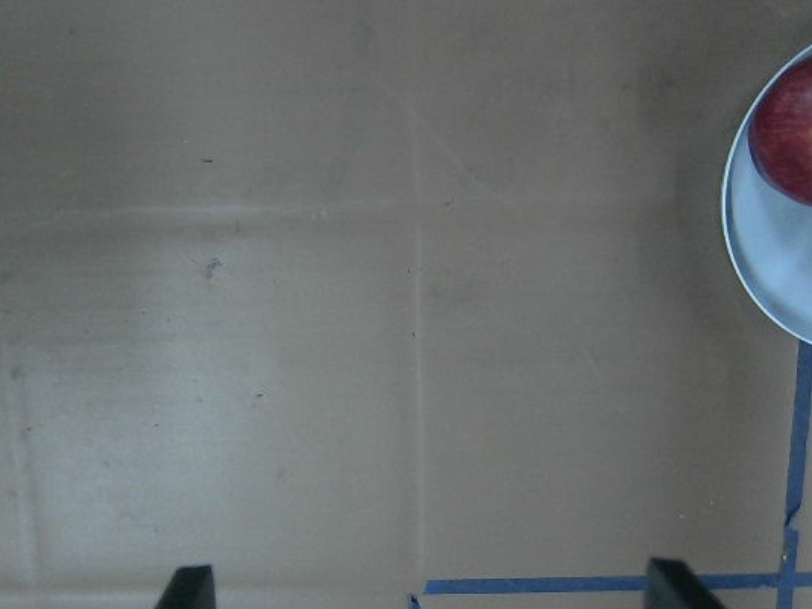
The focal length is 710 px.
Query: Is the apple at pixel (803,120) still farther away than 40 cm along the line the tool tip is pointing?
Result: no
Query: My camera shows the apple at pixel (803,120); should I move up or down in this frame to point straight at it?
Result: up
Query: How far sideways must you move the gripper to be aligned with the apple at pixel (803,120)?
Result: right 19.3 cm
